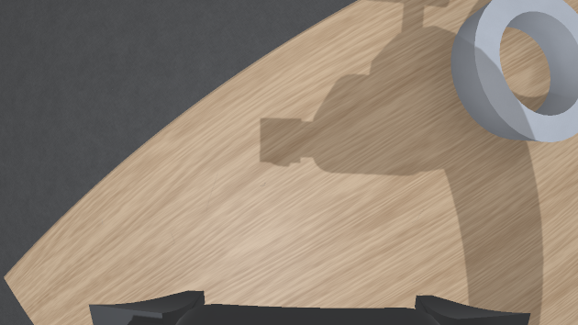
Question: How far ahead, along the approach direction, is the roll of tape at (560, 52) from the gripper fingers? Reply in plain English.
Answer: Projected onto the approach axis, the distance from the fingertips to the roll of tape at (560, 52) comes to 4.4 inches.

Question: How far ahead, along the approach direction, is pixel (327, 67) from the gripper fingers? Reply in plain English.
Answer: Projected onto the approach axis, the distance from the fingertips to pixel (327, 67) comes to 5.4 inches.

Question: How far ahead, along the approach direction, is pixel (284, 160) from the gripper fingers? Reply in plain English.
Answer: Projected onto the approach axis, the distance from the fingertips to pixel (284, 160) comes to 5.4 inches.

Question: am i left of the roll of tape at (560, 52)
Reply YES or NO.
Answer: YES

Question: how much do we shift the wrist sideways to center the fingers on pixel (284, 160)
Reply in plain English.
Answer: Compared with the fingertips, pixel (284, 160) sits off to the side by 0.8 inches left.

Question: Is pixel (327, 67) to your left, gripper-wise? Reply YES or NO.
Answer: NO

